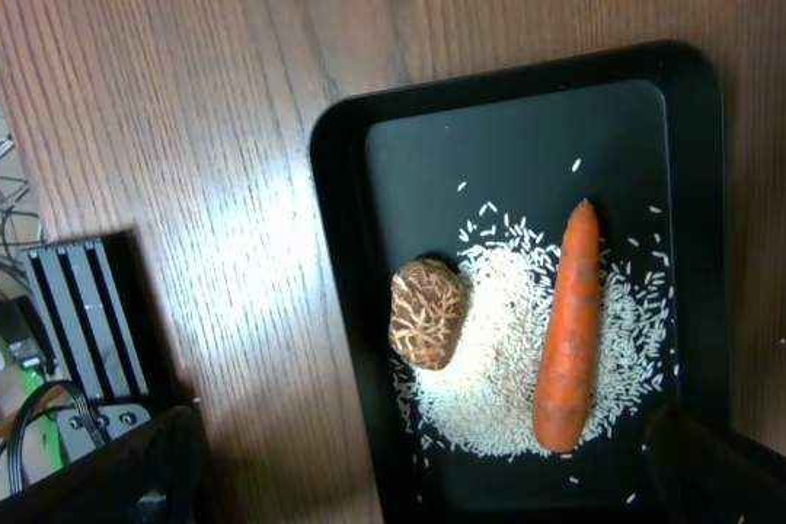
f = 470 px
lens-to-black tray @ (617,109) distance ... 23.9 cm
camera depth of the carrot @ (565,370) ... 25.1 cm
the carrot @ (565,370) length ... 12.9 cm
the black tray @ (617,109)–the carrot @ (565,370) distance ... 13.7 cm
